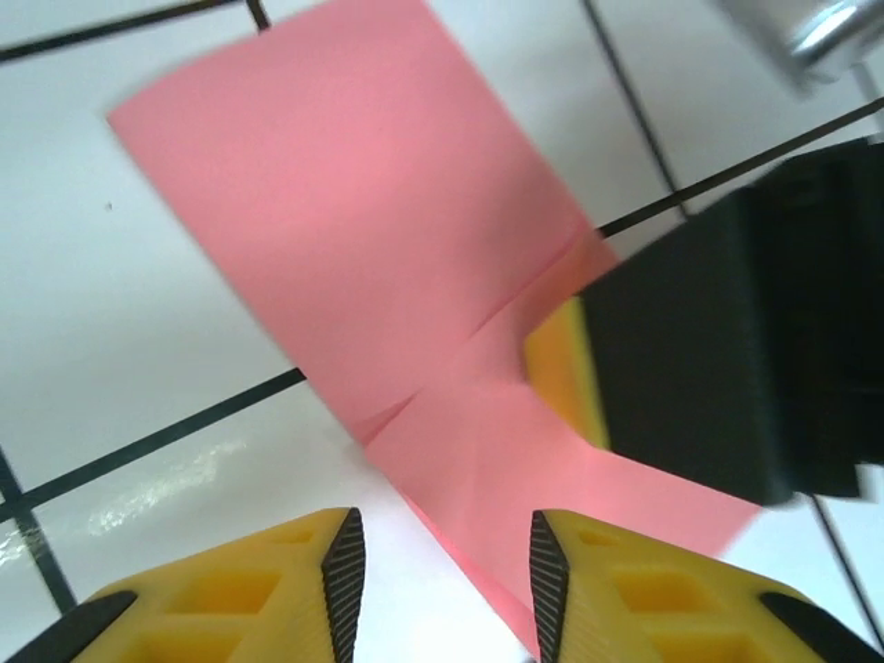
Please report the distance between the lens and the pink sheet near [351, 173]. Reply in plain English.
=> Looks like 15.0 cm.
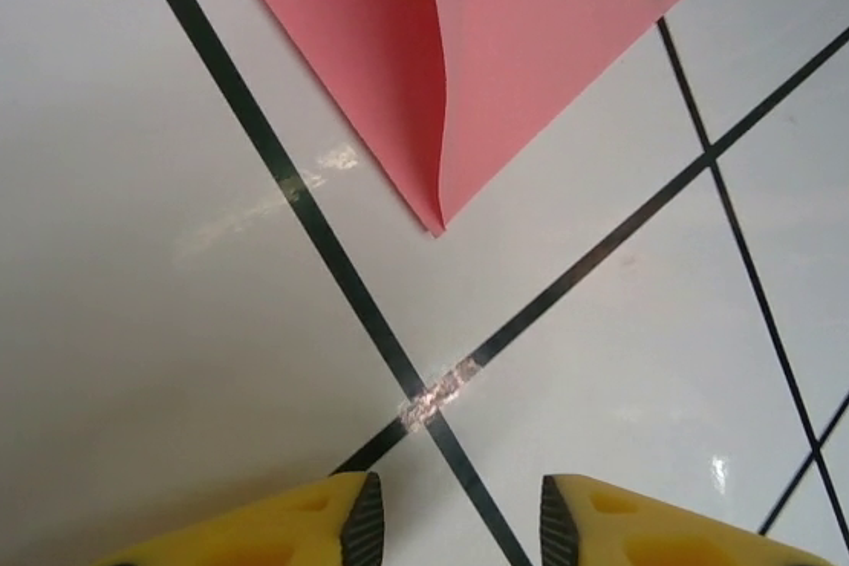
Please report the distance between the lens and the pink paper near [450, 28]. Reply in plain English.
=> Looks like 11.2 cm.
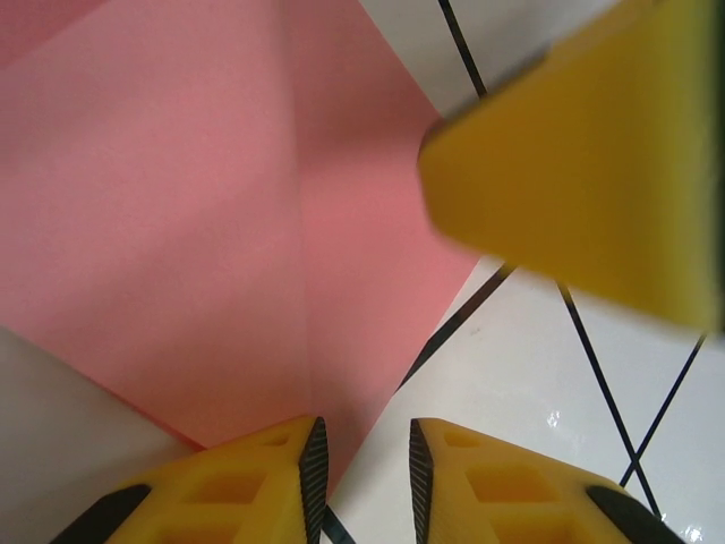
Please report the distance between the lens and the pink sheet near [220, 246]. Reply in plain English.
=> Looks like 8.5 cm.
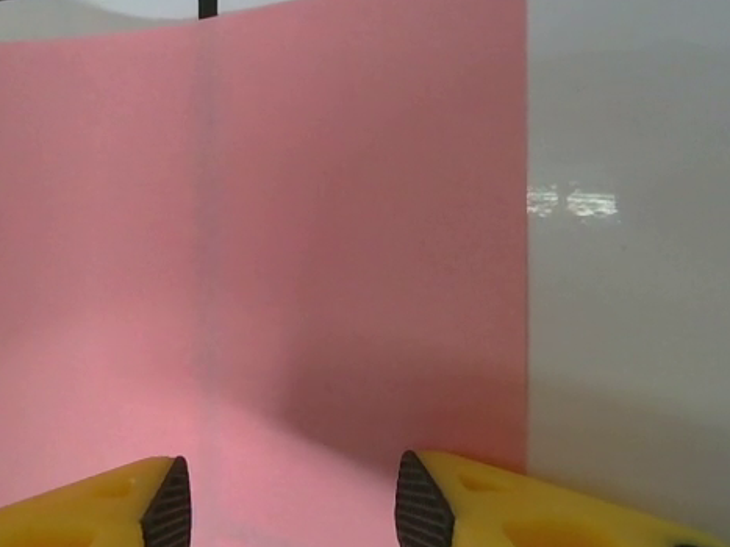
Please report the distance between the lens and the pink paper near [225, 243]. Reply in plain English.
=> Looks like 10.5 cm.
